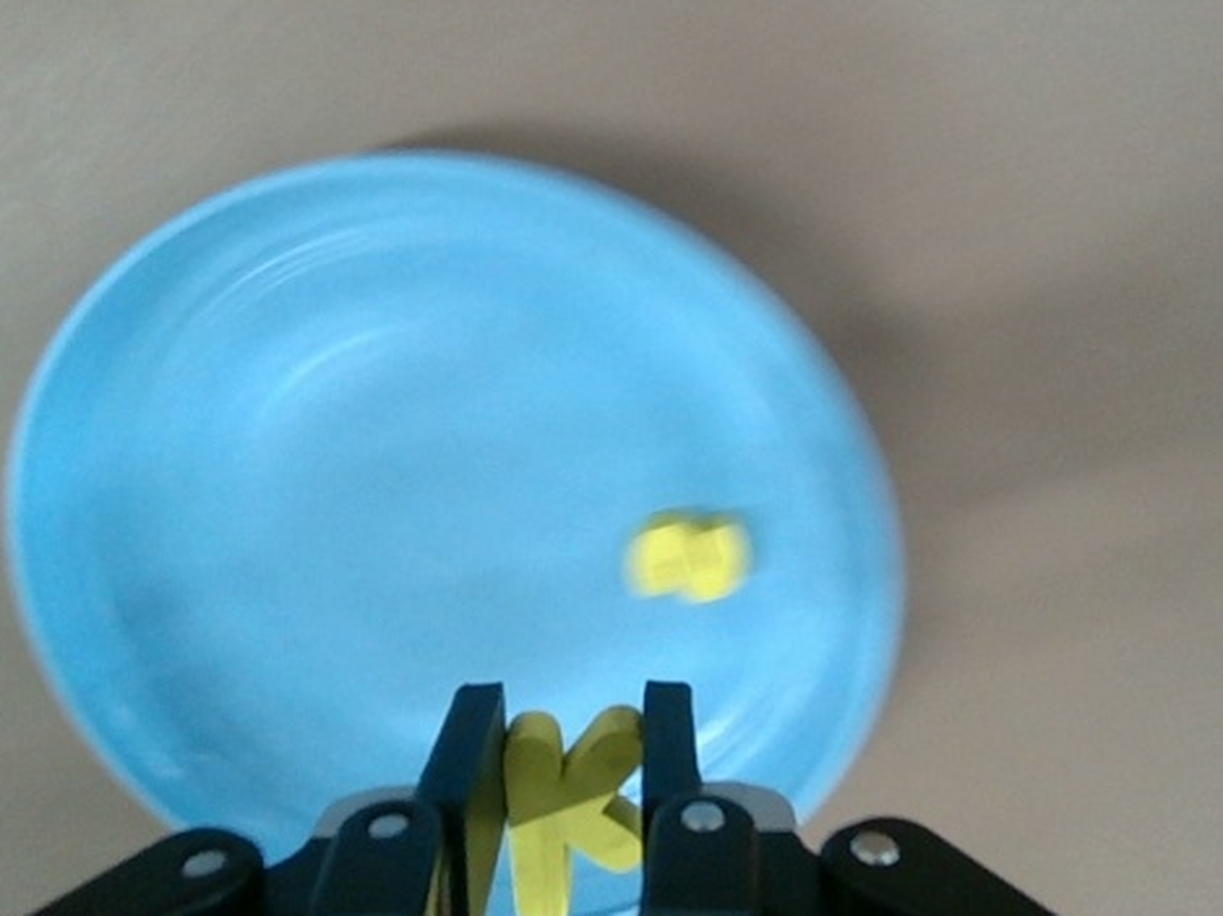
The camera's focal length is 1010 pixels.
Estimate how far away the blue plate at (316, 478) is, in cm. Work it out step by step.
Real size ≈ 19.2 cm
Edges: (7, 533), (880, 461)
Size in the image = √((880 − 7)² + (533 − 461)²) = 876 px
Distance = focal length × real size ÷ size in the image = 1010 × 19.2 ÷ 876 = 22.1 cm
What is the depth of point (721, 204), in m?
0.215
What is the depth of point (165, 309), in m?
0.214
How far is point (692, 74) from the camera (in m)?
0.206
